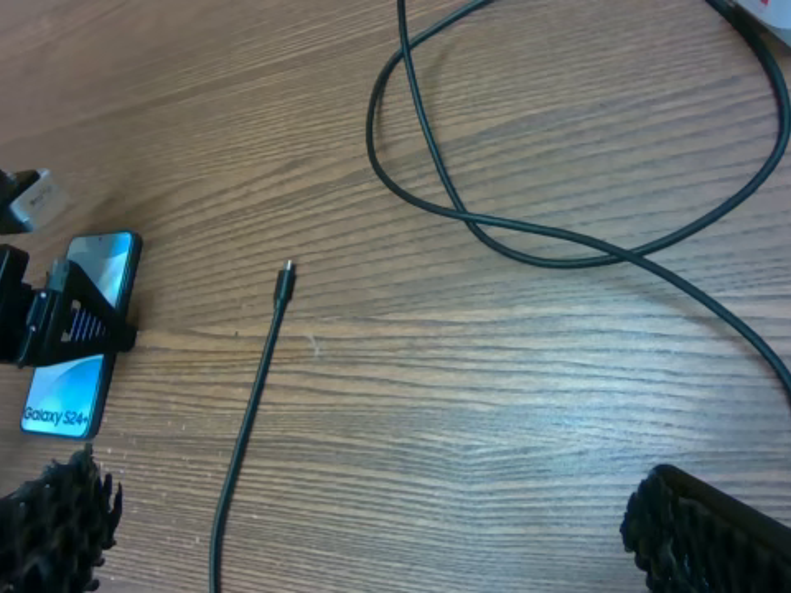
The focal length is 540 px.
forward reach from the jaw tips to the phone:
0.25 meters
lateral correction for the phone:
left
